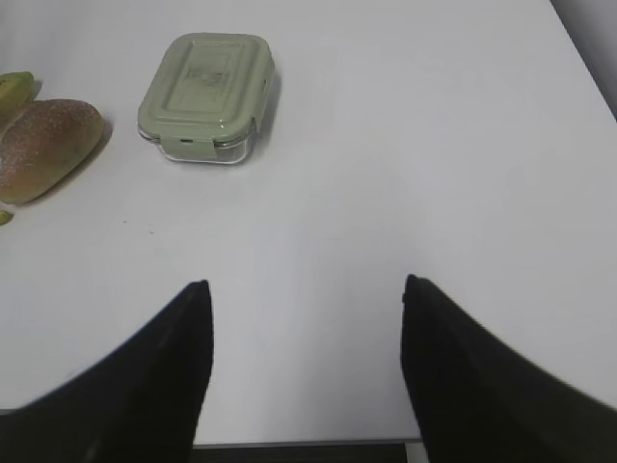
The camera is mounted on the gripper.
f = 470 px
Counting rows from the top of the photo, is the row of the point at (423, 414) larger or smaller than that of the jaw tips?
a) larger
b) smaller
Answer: a
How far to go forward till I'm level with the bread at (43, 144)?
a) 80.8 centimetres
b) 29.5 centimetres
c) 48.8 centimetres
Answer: b
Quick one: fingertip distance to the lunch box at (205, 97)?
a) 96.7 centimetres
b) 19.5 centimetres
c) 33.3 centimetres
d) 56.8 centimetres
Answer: c
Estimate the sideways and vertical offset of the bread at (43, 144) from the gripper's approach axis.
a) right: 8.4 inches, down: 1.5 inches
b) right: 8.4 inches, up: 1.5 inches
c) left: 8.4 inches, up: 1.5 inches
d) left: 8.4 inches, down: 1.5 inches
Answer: d
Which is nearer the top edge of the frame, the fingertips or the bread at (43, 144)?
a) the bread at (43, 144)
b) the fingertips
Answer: a
